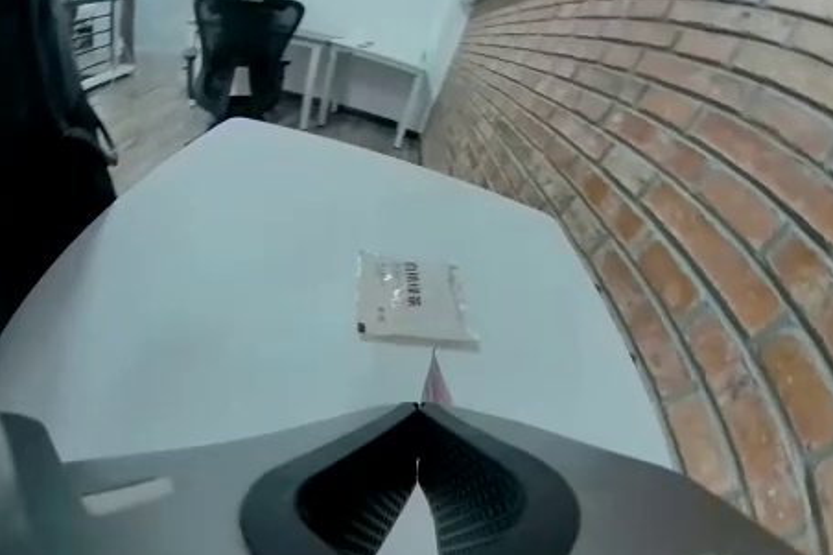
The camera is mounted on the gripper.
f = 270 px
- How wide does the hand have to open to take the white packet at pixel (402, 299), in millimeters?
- about 91 millimeters
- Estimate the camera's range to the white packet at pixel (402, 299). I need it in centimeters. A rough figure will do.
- about 22 centimeters
